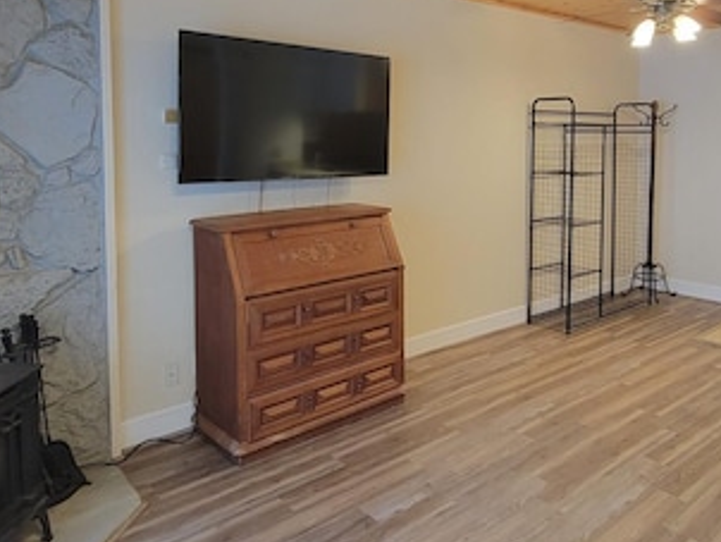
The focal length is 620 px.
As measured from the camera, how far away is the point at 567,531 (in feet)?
8.41

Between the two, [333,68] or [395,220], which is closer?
[333,68]

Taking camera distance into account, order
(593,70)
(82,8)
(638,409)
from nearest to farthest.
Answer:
(82,8) < (638,409) < (593,70)

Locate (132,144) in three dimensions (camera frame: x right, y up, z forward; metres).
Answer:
(-1.07, 0.65, 3.22)

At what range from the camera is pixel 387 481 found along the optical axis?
3.00 meters

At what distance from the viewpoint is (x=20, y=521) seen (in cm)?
266

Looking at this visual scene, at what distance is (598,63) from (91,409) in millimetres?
4512

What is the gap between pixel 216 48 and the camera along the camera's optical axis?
10.3ft

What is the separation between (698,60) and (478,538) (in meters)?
4.67

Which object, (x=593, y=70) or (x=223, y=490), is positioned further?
(x=593, y=70)

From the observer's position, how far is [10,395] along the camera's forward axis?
2.58 metres

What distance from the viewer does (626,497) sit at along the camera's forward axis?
2.72m

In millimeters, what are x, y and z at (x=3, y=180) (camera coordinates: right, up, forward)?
(-1471, 431, 2935)

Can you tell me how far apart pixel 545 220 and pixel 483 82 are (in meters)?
1.32

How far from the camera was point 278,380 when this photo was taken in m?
3.28

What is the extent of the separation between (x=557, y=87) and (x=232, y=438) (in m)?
3.55

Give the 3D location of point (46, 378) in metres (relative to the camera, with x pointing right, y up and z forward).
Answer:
(-1.34, -0.42, 3.20)

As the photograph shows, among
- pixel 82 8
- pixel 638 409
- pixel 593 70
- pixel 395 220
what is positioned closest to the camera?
pixel 82 8

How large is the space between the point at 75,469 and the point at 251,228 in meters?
1.24

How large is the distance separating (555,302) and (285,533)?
3335mm

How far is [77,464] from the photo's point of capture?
3.27 m

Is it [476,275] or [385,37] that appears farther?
[476,275]

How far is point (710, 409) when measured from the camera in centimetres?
341
